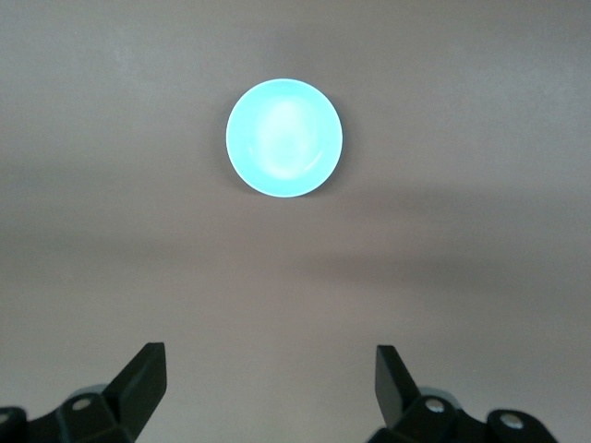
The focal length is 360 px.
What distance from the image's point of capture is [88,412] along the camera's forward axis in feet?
0.33

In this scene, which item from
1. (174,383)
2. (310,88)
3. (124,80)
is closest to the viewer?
(310,88)

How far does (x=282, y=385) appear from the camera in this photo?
49.6 cm

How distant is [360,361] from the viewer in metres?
0.48

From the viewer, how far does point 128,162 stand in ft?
1.38

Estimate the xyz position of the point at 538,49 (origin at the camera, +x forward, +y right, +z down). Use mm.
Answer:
(376, 256, -185)

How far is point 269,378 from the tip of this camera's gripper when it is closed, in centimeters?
36.6

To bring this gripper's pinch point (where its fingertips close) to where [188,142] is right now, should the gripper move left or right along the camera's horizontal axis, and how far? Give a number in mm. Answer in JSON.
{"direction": "left", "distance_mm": 115}

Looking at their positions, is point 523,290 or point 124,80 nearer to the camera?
point 124,80

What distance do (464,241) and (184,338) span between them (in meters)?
0.38

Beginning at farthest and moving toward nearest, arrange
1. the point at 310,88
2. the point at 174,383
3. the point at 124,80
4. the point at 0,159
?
the point at 174,383
the point at 0,159
the point at 124,80
the point at 310,88

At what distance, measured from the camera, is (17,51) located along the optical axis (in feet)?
1.28

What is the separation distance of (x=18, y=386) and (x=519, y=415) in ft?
2.11

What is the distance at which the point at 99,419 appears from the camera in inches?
3.88

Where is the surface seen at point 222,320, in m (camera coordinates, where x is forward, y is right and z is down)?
(0.471, -0.100, 0.129)

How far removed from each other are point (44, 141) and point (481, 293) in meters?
0.56

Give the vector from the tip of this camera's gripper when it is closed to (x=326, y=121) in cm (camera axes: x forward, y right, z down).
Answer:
(21.3, 4.1, -16.7)

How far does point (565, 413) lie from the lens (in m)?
0.49

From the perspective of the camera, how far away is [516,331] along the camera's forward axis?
0.46m

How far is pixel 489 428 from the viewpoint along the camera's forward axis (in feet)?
0.32

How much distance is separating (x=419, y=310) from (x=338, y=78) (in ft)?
0.99

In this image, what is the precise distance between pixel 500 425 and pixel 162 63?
42.5 centimetres

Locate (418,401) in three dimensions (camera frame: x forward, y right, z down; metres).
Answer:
(0.108, 0.037, 0.055)

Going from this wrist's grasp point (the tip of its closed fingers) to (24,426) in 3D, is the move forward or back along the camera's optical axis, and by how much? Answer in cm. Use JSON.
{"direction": "back", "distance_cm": 6.4}

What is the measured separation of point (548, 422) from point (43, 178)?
0.74m

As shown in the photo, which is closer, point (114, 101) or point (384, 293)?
point (114, 101)

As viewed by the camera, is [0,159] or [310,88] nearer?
[310,88]
